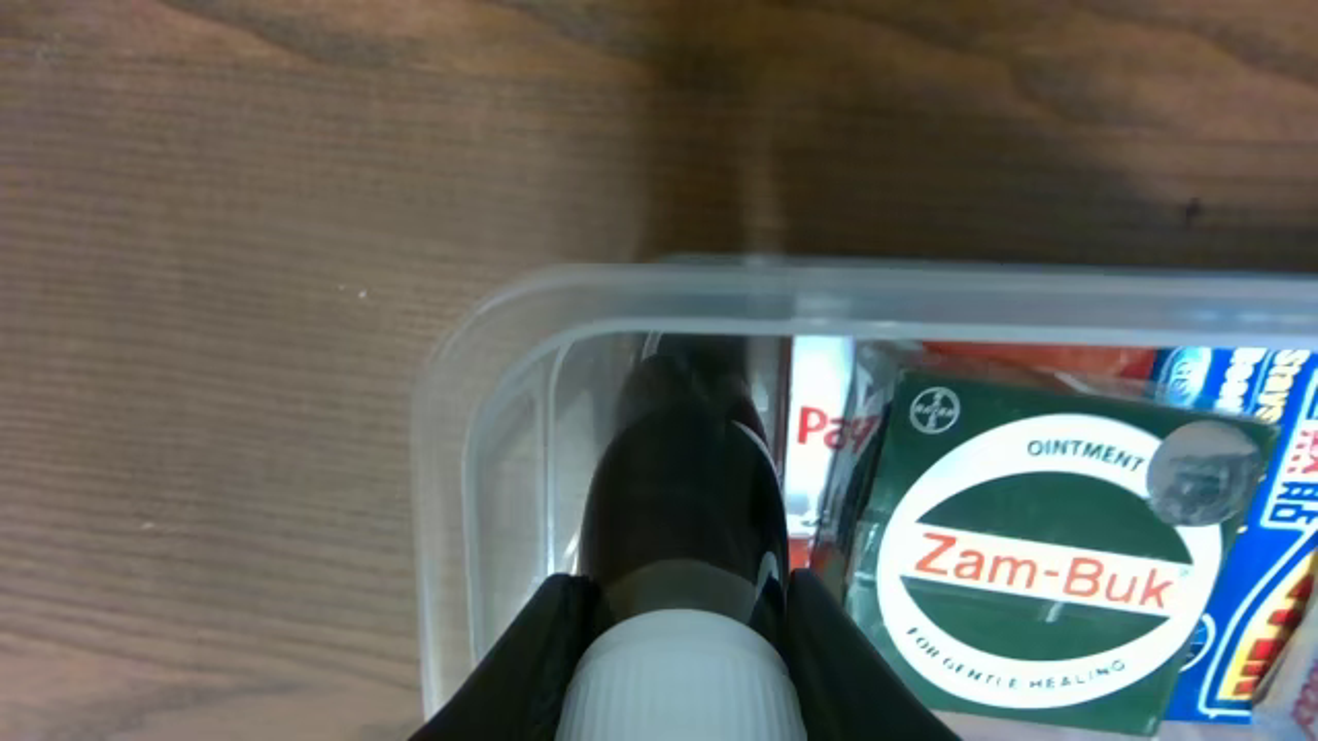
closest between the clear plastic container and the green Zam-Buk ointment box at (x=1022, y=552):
the green Zam-Buk ointment box
